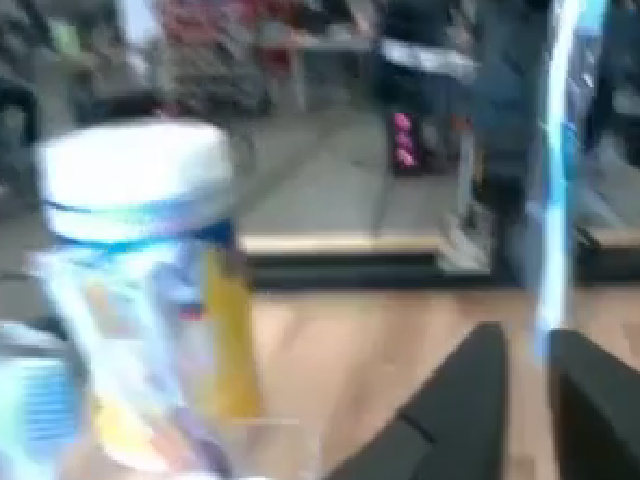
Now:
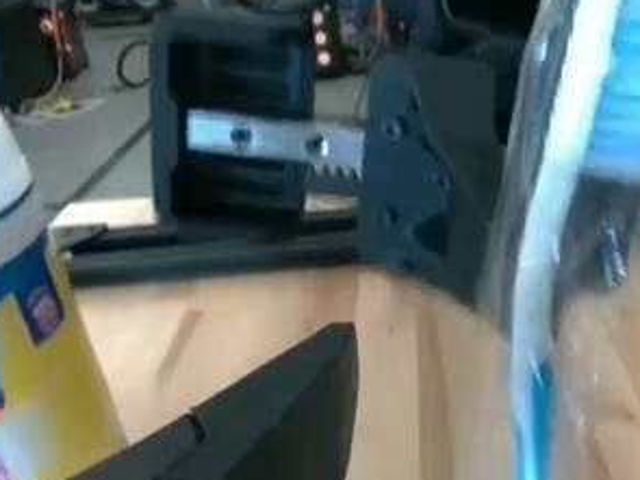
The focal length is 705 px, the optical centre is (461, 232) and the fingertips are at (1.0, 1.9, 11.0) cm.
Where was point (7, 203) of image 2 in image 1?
[221, 186]
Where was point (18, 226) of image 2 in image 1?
[227, 201]
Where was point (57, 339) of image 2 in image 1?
[235, 286]
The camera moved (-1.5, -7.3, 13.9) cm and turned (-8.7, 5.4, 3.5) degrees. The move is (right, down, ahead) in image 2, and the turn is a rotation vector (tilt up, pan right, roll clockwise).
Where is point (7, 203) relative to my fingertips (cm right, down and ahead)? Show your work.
Match in image 1: (221, 186)
Lens distortion: small
Without the rotation = (221, 186) rotated by (8.7, -5.4, -3.5) degrees = (132, 91)
Shift in x = 132 − 7 = 125 px
Pixels from centre = 132 − 461 = -329 px
Depth = (focal length × move right − pixels from centre × move ahead) / shift = (705 × (-1.5) − (-329) × 13.9) / 125 = (-1057.5 − (-4573.1)) / 125 = 3515.6 / 125 = 28.1 cm
Right of the camera ≈ -18.3 cm
Down from the camera ≈ -1.2 cm
From the fingertips = (right, down, depth) − fingertips = (-18.3, -1.2, 28.1) − (1.0, 1.9, 11.0) = (-19.3, -3.1, 17.1) cm
Between the fingers? no
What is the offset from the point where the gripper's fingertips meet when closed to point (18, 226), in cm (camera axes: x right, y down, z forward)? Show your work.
Match in image 1: (227, 201)
Lens distortion: small
Without the rotation = (227, 201) rotated by (8.7, -5.4, -3.5) degrees = (141, 106)
Shift in x = 141 − 18 = 123 px
Pixels from centre = 141 − 461 = -320 px
Depth = (focal length × move right − pixels from centre × move ahead) / shift = (705 × (-1.5) − (-320) × 13.9) / 123 = (-1057.5 − (-4448)) / 123 = 3390.5 / 123 = 27.6 cm
Right of the camera ≈ -17.6 cm
Down from the camera ≈ -0.2 cm
From the fingertips = (right, down, depth) − fingertips = (-17.6, -0.2, 27.6) − (1.0, 1.9, 11.0) = (-18.6, -2.1, 16.6) cm
Between the fingers? no
